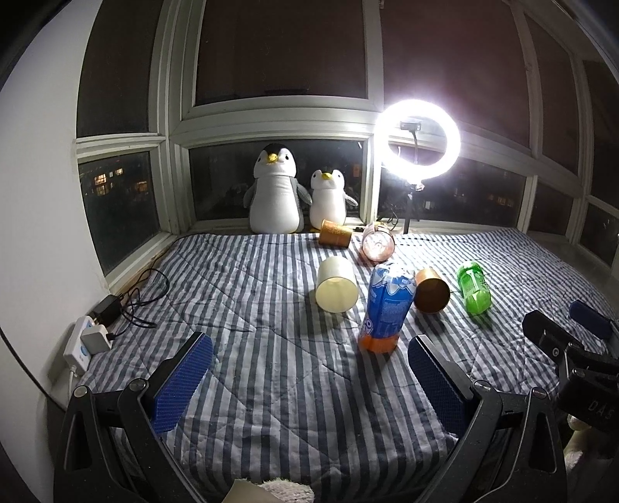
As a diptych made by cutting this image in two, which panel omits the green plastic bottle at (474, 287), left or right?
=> Left.
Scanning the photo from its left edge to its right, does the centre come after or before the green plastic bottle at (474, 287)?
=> Before.
